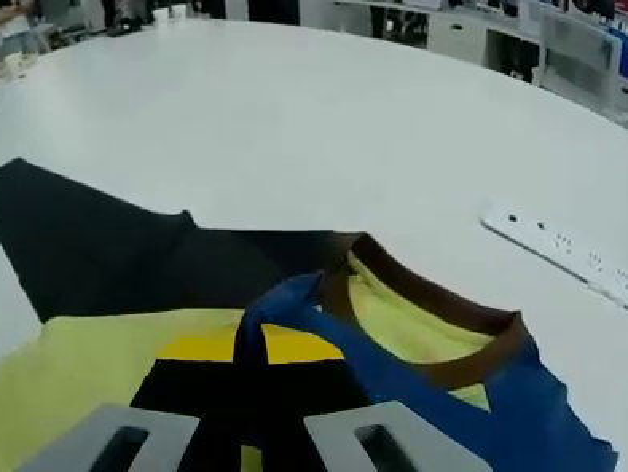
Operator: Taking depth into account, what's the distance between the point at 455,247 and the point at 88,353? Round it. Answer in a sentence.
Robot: The point at 455,247 and the point at 88,353 are 27 centimetres apart.
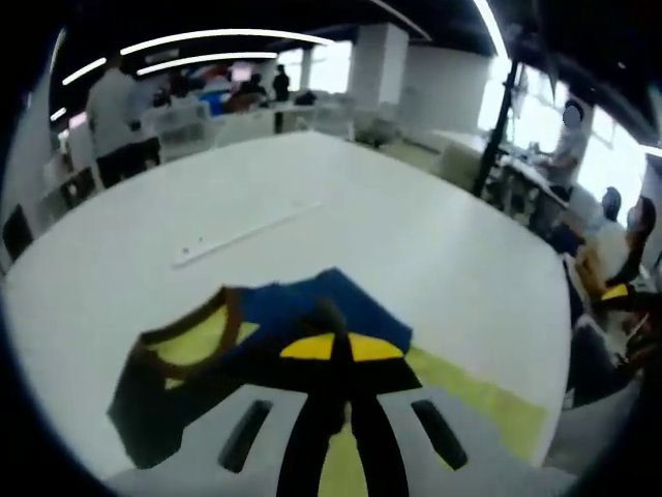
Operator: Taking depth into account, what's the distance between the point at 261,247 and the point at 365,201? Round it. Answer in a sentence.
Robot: The point at 261,247 and the point at 365,201 are 25 centimetres apart.
